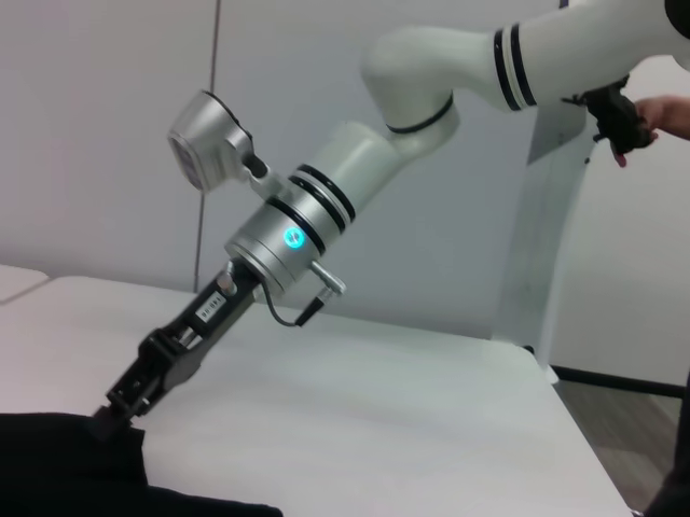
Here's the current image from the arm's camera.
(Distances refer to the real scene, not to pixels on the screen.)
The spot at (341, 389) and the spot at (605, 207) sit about 184.2 cm from each other.
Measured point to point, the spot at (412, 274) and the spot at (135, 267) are 33.0 cm apart.
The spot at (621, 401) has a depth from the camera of 226.9 cm.
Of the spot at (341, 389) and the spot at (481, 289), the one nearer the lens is the spot at (341, 389).
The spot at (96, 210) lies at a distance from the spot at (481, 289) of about 45.9 cm.
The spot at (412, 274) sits 77.1 cm from the camera.
